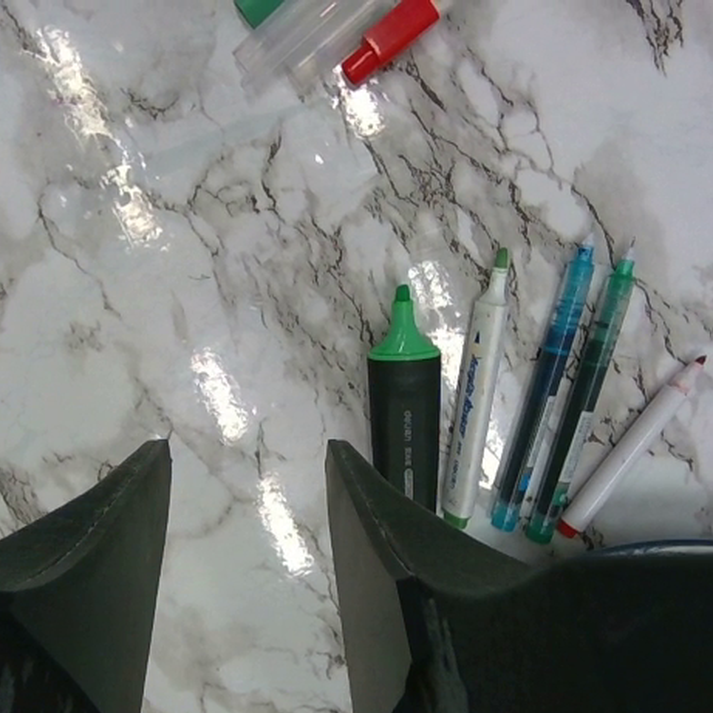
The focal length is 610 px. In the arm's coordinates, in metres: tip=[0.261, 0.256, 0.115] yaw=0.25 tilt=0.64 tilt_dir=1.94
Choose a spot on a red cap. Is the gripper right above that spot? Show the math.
Red cap: at (371, 54)
Spot straight below the gripper: (278, 365)
Error right in the picture ≈ 0.034 m
Error up in the picture ≈ 0.111 m
Picture right, in the arm's axes = (cos(yaw), sin(yaw)) = (cos(0.25), sin(0.25)) = (0.969, 0.247)
Picture up, in the arm's axes = (-sin(yaw), cos(yaw)) = (-0.247, 0.969)
Move = error right * picture right + error up * picture up = 0.034 * (0.969, 0.247) + 0.111 * (-0.247, 0.969) = (0.006, 0.116) m
New position = tip + move = (0.261, 0.256) + (0.006, 0.116) = (0.267, 0.372) m
Length of the move = sqrt(0.006^2 + 0.116^2) = 0.116 m
Lined up (within 0.02 m)? 0.116 >= 0.02, so no
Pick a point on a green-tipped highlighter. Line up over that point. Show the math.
Green-tipped highlighter: at (402, 364)
Spot straight below the gripper: (278, 365)
Error right in the picture ≈ 0.048 m
Error up in the picture ≈ 0.005 m
Picture right, in the arm's axes = (cos(yaw), sin(yaw)) = (cos(0.25), sin(0.25)) = (0.969, 0.247)
Picture up, in the arm's axes = (-sin(yaw), cos(yaw)) = (-0.247, 0.969)
Move = error right * picture right + error up * picture up = 0.048 * (0.969, 0.247) + 0.005 * (-0.247, 0.969) = (0.045, 0.017) m
New position = tip + move = (0.261, 0.256) + (0.045, 0.017) = (0.306, 0.273) m
Length of the move = sqrt(0.045^2 + 0.017^2) = 0.048 m
Already lined up (within 0.02 m)? 0.048 >= 0.02, so no
